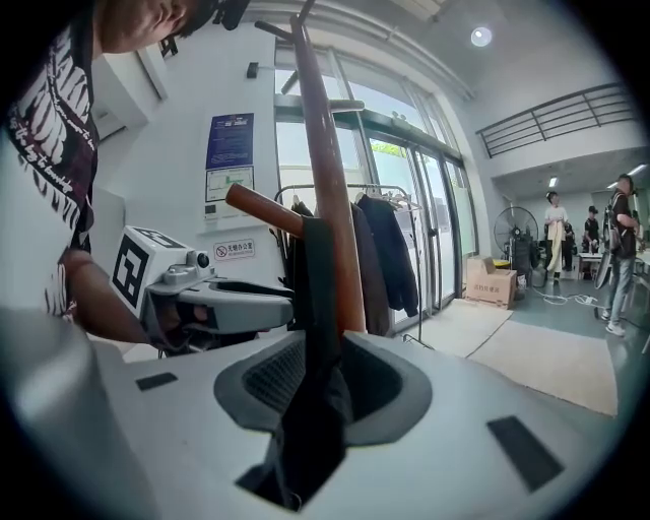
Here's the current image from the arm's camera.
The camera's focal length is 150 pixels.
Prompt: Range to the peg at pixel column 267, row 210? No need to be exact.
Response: About 4 inches.

